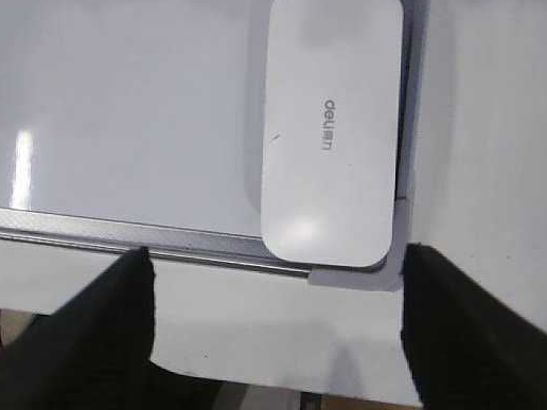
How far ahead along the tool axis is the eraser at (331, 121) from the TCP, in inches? 5.1 in from the fingertips.
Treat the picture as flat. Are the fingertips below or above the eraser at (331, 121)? The fingertips appear below the eraser at (331, 121) in the picture.
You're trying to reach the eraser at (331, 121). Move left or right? Right, judging by the image.
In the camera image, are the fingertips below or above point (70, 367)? In the camera image, the fingertips are above point (70, 367).
